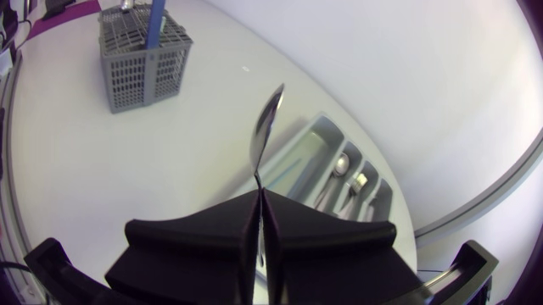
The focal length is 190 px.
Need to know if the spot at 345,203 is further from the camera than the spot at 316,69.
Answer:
no
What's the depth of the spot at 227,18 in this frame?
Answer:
724 mm
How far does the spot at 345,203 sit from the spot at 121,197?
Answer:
406 mm
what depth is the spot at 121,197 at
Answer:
199 mm
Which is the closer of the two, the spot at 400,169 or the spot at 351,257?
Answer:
the spot at 351,257
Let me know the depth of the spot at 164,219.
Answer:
216 mm
